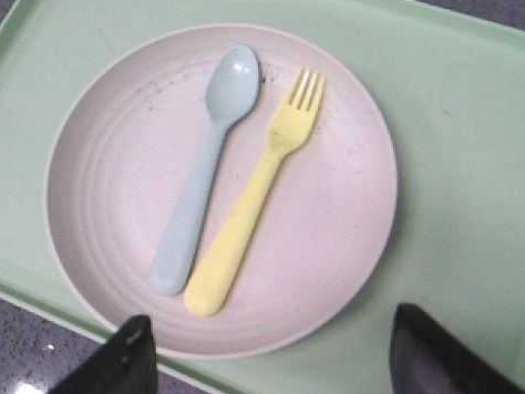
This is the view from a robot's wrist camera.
What's the minimum gripper opening that fits around the plate (mm)?
193 millimetres
